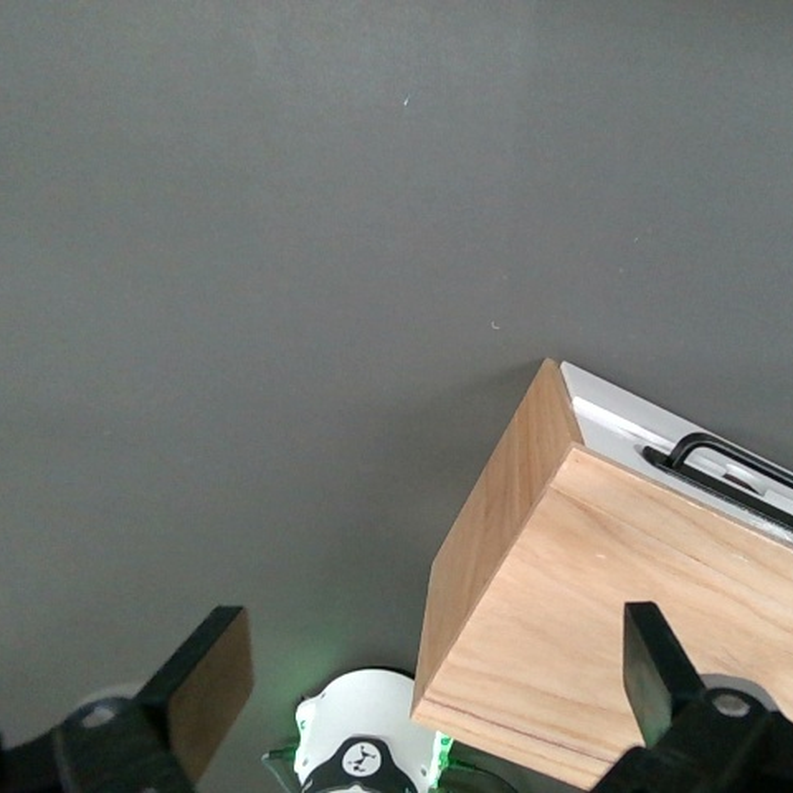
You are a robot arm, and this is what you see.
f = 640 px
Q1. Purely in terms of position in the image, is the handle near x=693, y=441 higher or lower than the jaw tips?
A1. Higher.

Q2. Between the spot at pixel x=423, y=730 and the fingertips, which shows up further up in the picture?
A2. The fingertips.

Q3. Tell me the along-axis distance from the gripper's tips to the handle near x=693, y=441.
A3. About 294 mm.

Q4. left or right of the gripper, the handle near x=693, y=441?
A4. Right.

